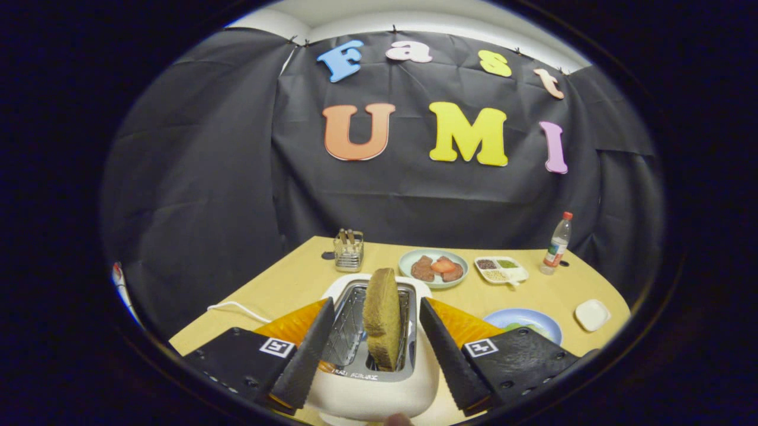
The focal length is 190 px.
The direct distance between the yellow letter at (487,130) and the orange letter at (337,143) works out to 67.3 cm.
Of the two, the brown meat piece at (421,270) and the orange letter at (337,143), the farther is the orange letter.
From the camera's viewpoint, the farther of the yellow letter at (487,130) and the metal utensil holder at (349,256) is the yellow letter.
